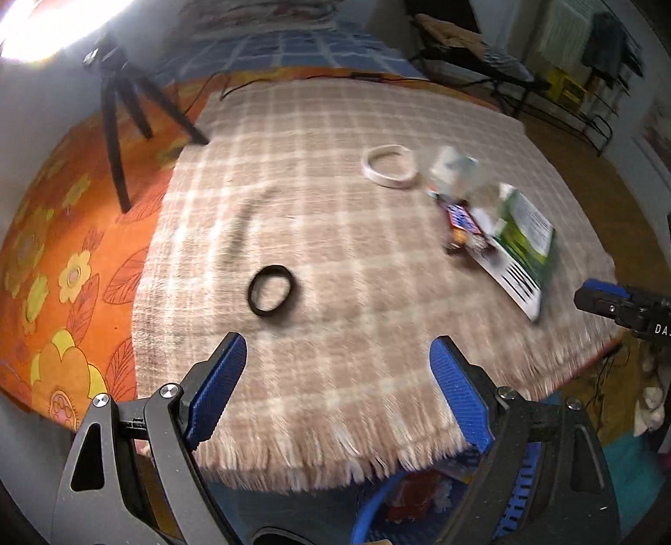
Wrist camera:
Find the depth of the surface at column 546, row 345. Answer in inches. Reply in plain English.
Approximately 8 inches.

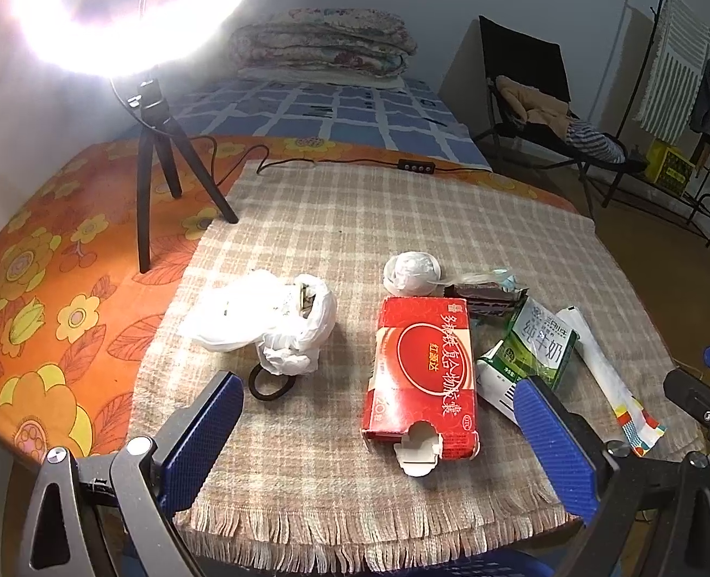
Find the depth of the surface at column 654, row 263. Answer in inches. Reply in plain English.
Approximately 45 inches.

